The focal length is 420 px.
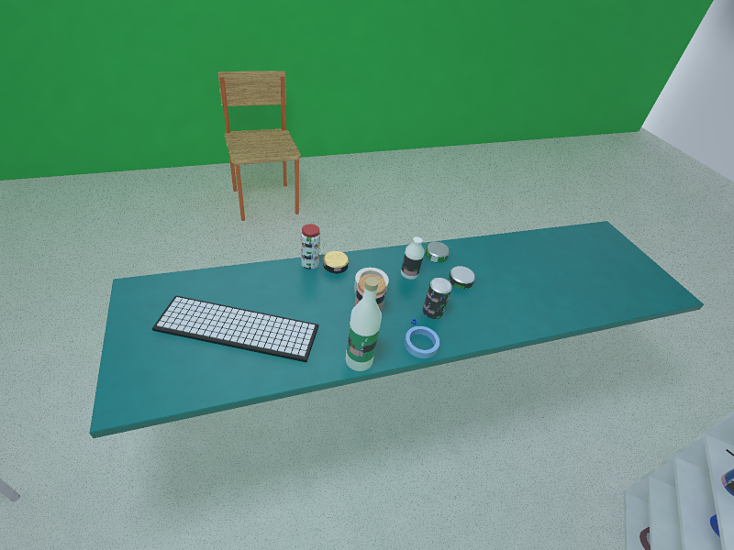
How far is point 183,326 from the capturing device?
1165mm

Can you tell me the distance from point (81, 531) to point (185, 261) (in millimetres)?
1463

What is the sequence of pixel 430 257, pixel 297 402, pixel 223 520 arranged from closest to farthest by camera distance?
pixel 430 257 → pixel 223 520 → pixel 297 402

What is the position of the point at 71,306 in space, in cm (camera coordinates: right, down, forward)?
(-156.7, 16.8, 224.5)

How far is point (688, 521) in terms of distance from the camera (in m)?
1.421

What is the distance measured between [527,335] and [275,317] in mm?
762

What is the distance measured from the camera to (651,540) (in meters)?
1.535

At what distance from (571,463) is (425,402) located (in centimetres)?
69.4

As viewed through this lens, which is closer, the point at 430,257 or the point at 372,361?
the point at 372,361

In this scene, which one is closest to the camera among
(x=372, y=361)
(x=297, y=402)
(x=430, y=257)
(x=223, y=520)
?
(x=372, y=361)

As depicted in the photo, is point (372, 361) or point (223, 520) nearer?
point (372, 361)

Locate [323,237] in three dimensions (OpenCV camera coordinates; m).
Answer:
(-0.298, -0.254, 2.902)

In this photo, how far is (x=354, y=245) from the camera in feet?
9.451

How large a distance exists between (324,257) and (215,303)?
0.378 metres

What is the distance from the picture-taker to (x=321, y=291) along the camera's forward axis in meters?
1.344

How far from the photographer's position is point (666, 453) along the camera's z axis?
2001 millimetres

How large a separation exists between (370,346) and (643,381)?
1.966m

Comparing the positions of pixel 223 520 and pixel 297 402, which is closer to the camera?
pixel 223 520

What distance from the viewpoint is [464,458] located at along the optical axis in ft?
6.148

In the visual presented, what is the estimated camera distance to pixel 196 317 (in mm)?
1194

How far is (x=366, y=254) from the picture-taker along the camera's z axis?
1503 mm

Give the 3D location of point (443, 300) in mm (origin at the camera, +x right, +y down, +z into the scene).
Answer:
(226, 74, 1250)

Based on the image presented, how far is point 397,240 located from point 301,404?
1.405 metres
